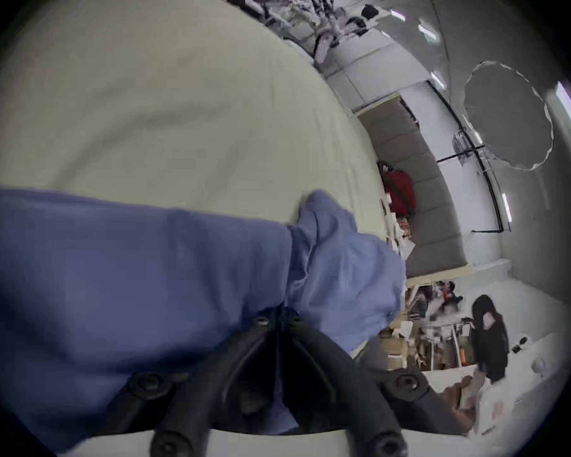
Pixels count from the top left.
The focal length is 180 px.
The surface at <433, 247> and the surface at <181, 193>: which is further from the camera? the surface at <433, 247>
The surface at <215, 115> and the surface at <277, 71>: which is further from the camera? the surface at <277, 71>
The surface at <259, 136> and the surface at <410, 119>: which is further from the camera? the surface at <410, 119>
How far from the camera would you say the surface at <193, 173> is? about 10.2 cm
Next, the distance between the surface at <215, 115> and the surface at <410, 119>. about 123.7 cm
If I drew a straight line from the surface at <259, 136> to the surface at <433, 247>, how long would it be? about 97.2 cm
